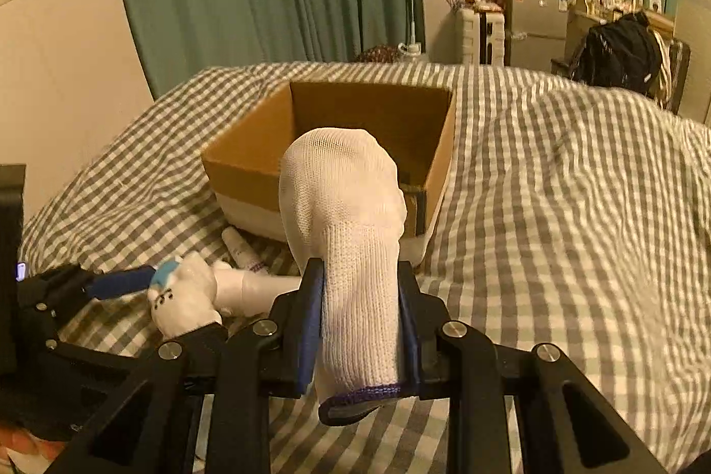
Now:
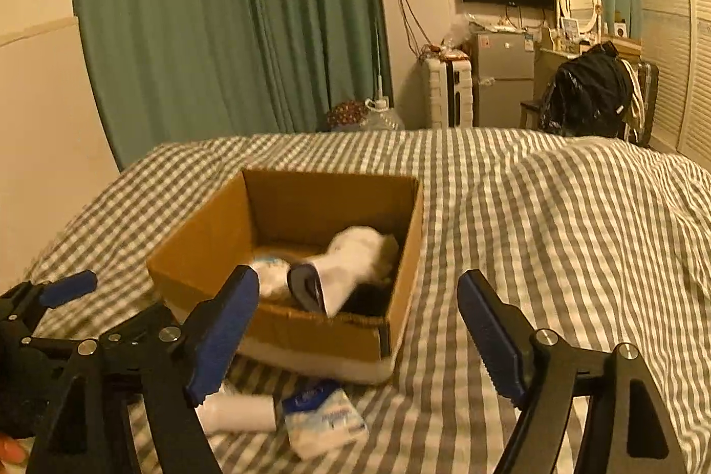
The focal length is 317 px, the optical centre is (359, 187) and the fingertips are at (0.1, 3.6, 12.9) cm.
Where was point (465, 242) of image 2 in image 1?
[493, 158]
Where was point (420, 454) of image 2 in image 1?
[456, 312]
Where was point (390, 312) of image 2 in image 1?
[427, 184]
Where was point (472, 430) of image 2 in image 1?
[502, 291]
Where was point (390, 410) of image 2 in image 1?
[424, 285]
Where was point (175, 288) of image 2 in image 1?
[228, 178]
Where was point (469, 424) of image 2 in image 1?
[499, 286]
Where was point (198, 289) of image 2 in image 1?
[253, 171]
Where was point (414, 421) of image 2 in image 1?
[448, 288]
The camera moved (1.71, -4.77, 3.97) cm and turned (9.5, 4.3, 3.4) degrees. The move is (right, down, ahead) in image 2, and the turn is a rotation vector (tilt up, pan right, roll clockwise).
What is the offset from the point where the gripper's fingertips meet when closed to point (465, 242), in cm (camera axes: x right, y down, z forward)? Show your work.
Match in image 1: (493, 158)
Lens distortion: too large to triangulate
Depth: about 34.8 cm
Right of the camera: about 12.3 cm
Down from the camera: about 6.4 cm
Offset = (right, down, depth) - fingertips = (12.3, 6.4, 34.8) - (0.1, 3.6, 12.9) = (12.2, 2.8, 21.9) cm
Is that point where the fingertips would close? no
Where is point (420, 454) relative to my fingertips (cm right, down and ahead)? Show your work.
Match in image 1: (456, 312)
Lens distortion: too large to triangulate
Depth: about 12.9 cm
Right of the camera: about 3.5 cm
Down from the camera: about 15.1 cm
Offset = (right, down, depth) - fingertips = (3.5, 15.1, 12.9) - (0.1, 3.6, 12.9) = (3.4, 11.5, 0.0) cm
Is that point where the fingertips would close? no
